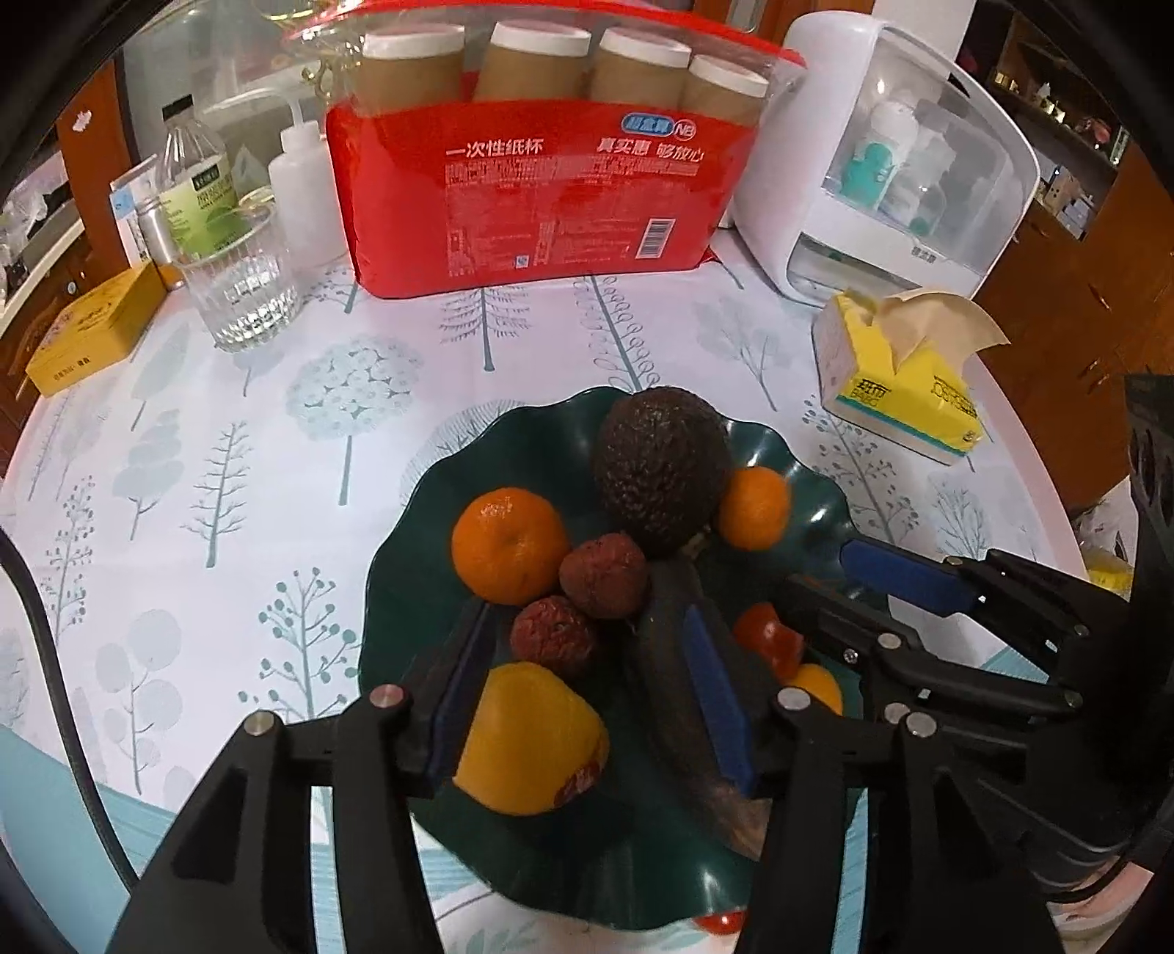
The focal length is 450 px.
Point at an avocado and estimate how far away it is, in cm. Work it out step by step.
Position in the image: (662, 461)
Edge pixels: (608, 512), (716, 411)
Size in pixels = √((716 − 608)² + (512 − 411)²) = 148 px
Physical size ≈ 6.2 cm
Depth = focal length × physical size ÷ size in pixels = 450 × 6.2 ÷ 148 = 18.9 cm
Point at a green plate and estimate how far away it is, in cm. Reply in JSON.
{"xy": [621, 856], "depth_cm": 13.4}
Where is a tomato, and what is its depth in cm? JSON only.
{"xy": [760, 630], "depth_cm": 16.7}
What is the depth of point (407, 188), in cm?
19.8
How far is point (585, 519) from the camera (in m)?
0.21
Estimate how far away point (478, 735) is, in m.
0.12
